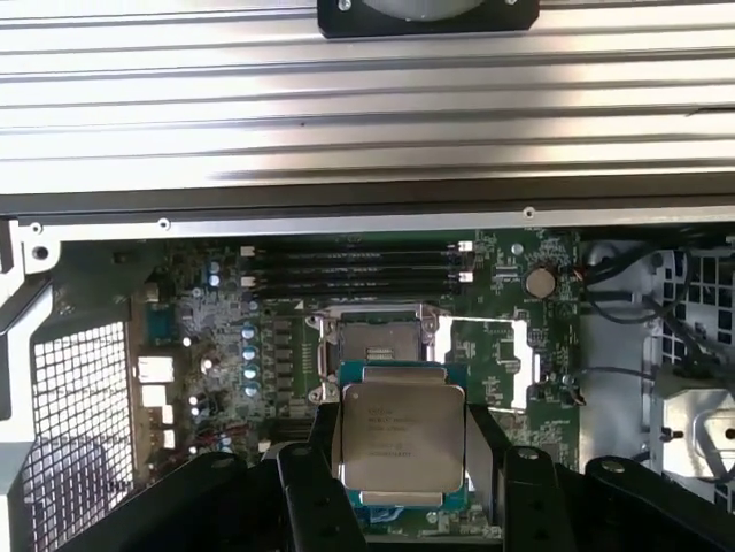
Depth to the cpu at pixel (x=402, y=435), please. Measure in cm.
around 15.7 centimeters
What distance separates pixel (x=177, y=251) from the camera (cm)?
around 32.3 centimeters
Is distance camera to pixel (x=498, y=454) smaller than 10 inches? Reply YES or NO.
YES
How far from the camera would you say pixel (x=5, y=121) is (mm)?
around 344 millimeters
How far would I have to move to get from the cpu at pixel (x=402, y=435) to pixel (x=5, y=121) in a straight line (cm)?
around 38.8 centimeters
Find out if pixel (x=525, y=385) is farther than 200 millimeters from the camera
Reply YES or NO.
YES
